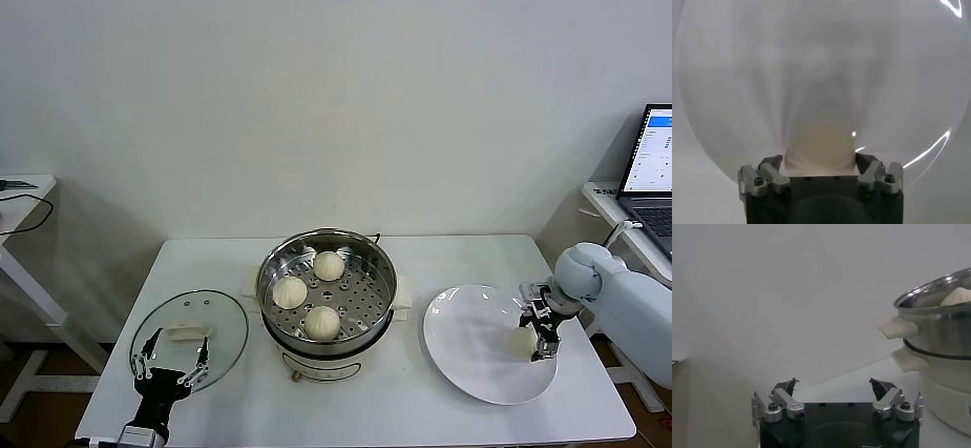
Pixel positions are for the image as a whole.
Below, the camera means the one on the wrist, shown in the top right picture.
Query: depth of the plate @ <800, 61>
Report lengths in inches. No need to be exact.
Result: About 9 inches from the camera.
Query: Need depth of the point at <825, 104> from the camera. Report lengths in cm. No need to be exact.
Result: Its depth is about 24 centimeters.
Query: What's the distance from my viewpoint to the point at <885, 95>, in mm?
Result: It's 243 millimeters away.
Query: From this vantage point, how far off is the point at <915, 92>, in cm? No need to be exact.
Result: 24 centimeters, roughly.
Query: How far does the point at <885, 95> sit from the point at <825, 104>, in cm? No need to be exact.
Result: Just about 7 centimeters.
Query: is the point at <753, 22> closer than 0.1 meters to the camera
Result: no
